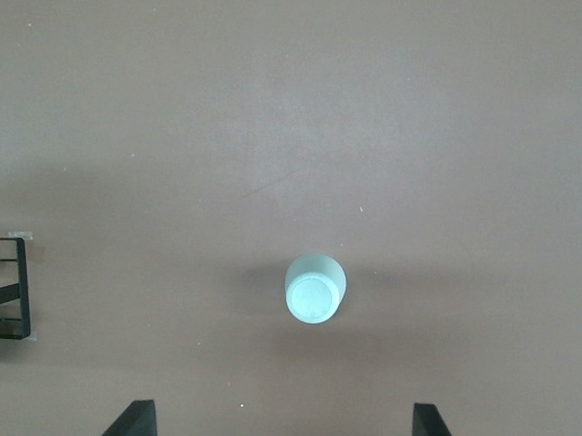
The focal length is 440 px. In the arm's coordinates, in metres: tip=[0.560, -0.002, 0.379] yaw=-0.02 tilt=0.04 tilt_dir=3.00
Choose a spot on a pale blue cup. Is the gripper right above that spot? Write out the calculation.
Pale blue cup: pixel (316, 276)
Going straight down, the gripper lands at: (317, 280)
Offset right in the image ≈ -0.001 m
Offset up in the image ≈ 0.004 m
Image right, in the arm's axes = (cos(yaw), sin(yaw)) = (cos(-0.02), sin(-0.02)) = (1.000, -0.020)
Image up, in the arm's axes = (-sin(yaw), cos(yaw)) = (0.020, 1.000)
Move = offset right × image right + offset up × image up = -0.001 × (1.000, -0.020) + 0.004 × (0.020, 1.000) = (-0.001, 0.004) m
Target = tip + move = (0.560, -0.002) + (-0.001, 0.004) = (0.559, 0.002) m
Length of the move = √((-0.001)² + 0.004²) = 0.004 m
Lined up (within 0.02 m)? 0.004 < 0.02, so yes
